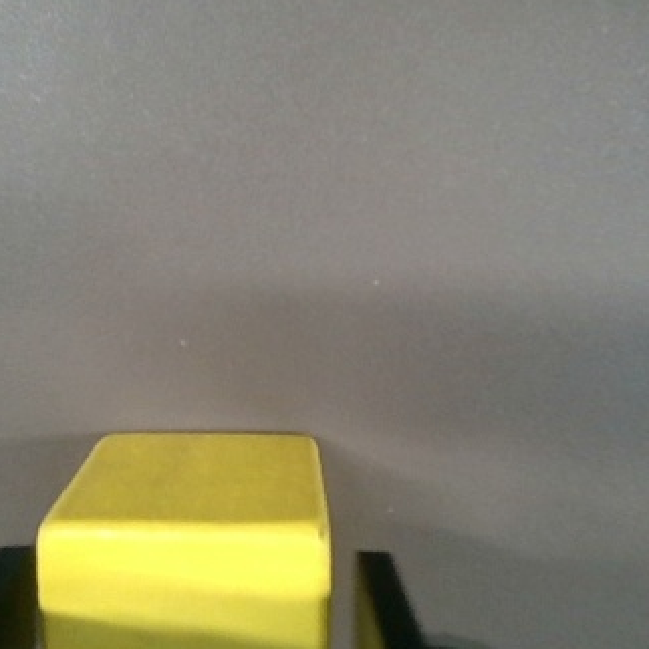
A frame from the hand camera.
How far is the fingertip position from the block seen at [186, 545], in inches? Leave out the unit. 1.5
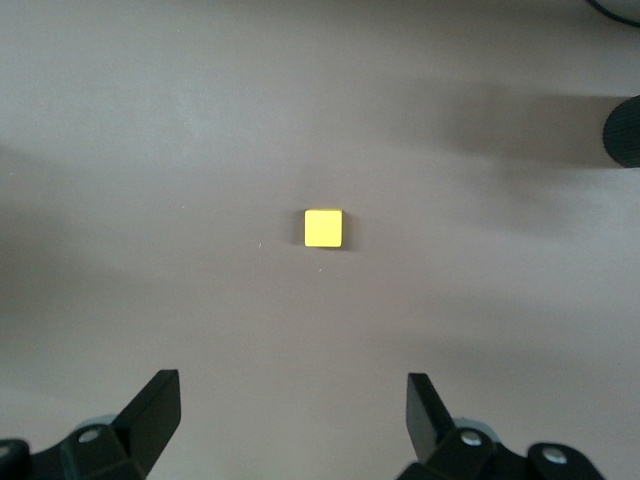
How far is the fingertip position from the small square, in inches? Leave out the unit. 14.8
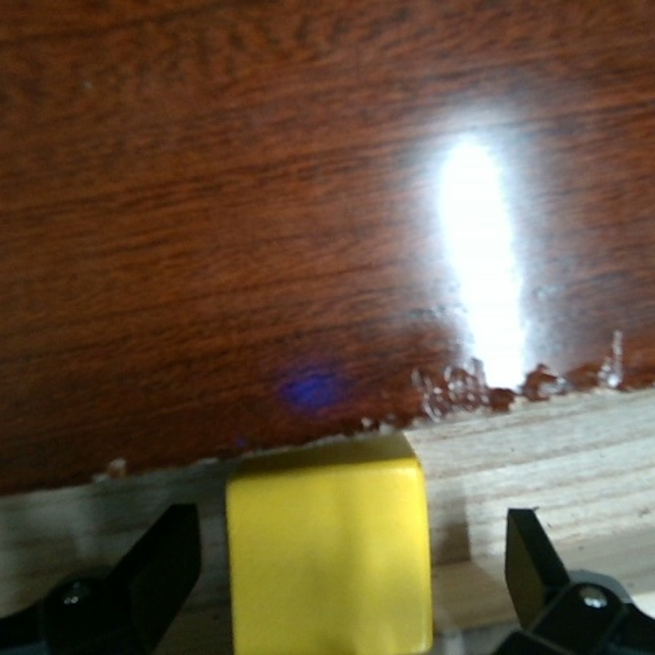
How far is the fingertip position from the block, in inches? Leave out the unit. 1.3
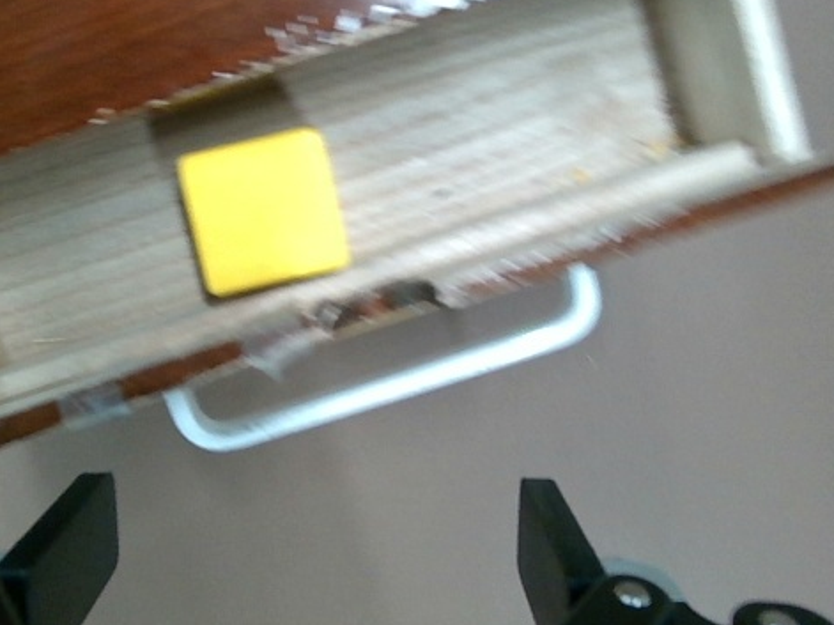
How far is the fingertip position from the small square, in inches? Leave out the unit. 4.2
